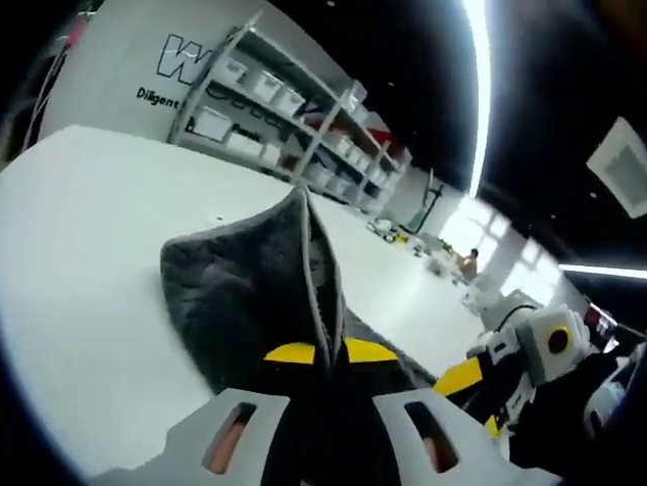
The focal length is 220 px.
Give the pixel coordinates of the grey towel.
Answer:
(251,295)

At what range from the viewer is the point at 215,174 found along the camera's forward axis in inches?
22.48

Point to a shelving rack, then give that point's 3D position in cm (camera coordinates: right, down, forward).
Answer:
(292, 122), at (-32.2, -124.0, 196.6)

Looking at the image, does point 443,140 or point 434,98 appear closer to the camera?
point 434,98

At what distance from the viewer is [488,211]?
4741 mm

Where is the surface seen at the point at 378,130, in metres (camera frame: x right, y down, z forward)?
(1.164, -2.420, 4.105)

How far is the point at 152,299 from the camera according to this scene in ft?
0.437

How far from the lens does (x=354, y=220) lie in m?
1.235

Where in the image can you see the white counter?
[89, 305]

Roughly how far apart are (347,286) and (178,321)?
28.7 centimetres

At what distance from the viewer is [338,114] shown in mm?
2730

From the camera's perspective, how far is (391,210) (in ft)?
18.985

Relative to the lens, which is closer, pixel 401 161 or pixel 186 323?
pixel 186 323

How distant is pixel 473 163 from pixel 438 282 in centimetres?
401.2

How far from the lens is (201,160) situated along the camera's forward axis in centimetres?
62.9

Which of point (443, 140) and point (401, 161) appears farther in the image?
point (401, 161)

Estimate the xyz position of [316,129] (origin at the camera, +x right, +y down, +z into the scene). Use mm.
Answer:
(-102, -1686, 2906)

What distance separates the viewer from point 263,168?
2.795m

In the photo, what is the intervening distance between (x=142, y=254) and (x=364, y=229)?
3.418 ft

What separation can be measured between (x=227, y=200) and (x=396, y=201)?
584.2 centimetres
